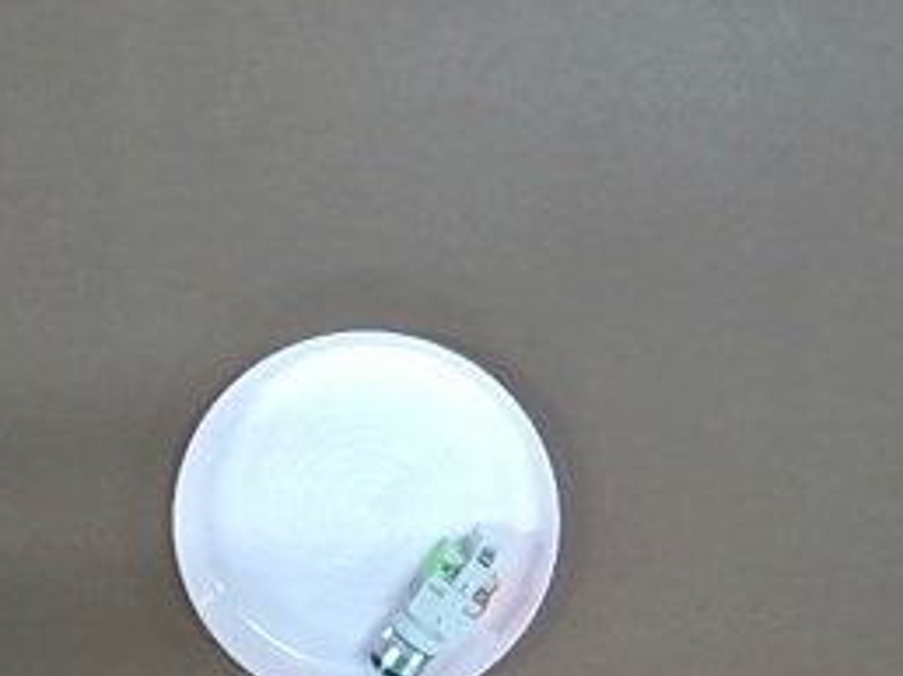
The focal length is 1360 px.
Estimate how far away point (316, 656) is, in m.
0.664
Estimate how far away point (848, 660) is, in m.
0.675
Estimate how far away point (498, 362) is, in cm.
66.1
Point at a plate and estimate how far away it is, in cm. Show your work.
Location: (351, 453)
Edge pixels: (176, 521), (558, 521)
Span in pixels = 558 - 176 = 382 px
Physical span ≈ 18.3 cm
Depth = focal length * physical span / span in pixels = 1360 * 18.3 / 382 = 65.2 cm
